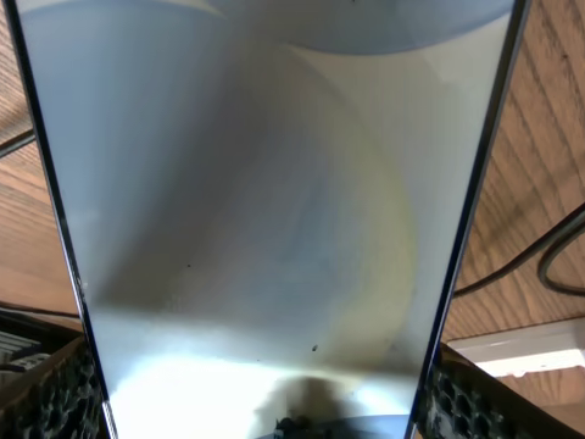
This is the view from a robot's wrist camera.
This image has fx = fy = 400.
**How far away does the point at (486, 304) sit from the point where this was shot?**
I'd estimate 31.2 cm.

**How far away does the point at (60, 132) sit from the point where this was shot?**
I'd estimate 6.4 cm.

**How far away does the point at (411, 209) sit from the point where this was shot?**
I'd estimate 7.0 cm.

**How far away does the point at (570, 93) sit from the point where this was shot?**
I'd estimate 15.1 cm.

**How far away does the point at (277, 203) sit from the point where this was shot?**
I'd estimate 7.0 cm.

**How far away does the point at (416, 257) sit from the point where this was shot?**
I'd estimate 7.4 cm.

